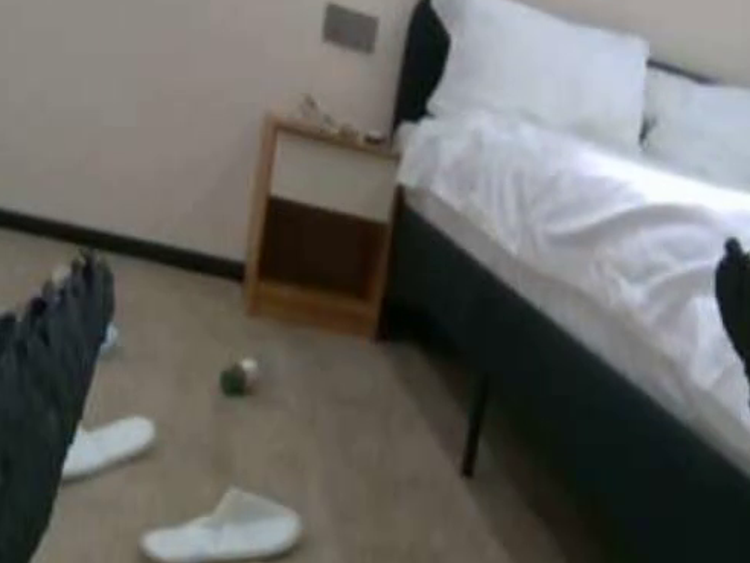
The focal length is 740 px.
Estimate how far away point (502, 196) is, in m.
1.52
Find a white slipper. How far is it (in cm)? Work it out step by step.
Pixel: (247, 527)
Edges: (144, 535), (299, 518)
Size in pixels = √((299 - 144)² + (535 - 518)²) = 156 px
Physical size ≈ 24.3 cm
Depth = focal length · physical size / size in pixels = 740 · 24.3 / 156 = 115.3 cm
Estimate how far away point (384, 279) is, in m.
2.30
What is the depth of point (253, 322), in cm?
216.0
